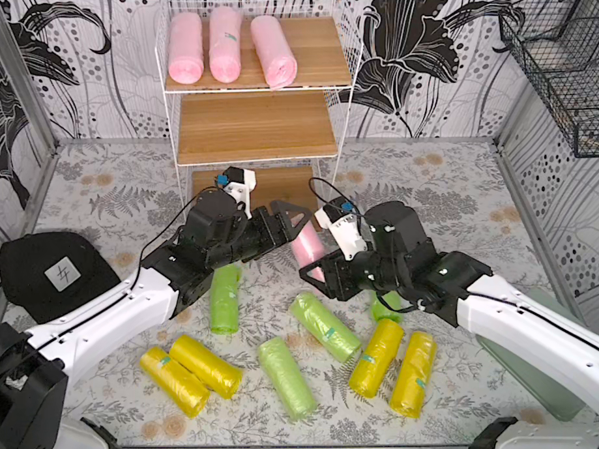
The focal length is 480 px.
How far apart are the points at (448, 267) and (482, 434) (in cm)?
29.4
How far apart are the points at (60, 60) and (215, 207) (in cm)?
68.5
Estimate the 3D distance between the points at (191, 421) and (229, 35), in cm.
64.0
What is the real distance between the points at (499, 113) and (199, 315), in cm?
90.2
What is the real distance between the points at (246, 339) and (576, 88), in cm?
79.5
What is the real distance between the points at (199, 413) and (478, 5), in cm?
97.0
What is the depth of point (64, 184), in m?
1.150
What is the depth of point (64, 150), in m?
1.228
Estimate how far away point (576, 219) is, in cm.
100.5
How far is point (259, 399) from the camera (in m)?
0.840
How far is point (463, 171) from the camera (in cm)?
117.5
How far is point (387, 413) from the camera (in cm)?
81.9
